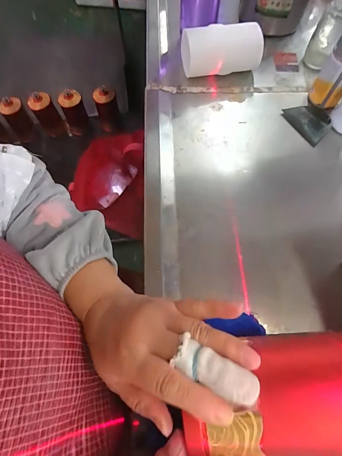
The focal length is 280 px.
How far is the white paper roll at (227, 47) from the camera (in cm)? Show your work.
Opposite edges: (180, 52), (264, 46)
Physical size: about 14.9 cm
Apparent size = sqrt((264 - 180)^2 + (52 - 46)^2) = 84 px
Distance = focal length * physical size / apparent size = 280 * 14.9 / 84 = 49.7 cm
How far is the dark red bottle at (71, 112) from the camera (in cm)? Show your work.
Opposite edges: (65, 89), (84, 132)
Physical size: about 19.4 cm
Apparent size = sqrt((84 - 65)^2 + (132 - 89)^2) = 47 px
Distance = focal length * physical size / apparent size = 280 * 19.4 / 47 = 115.6 cm
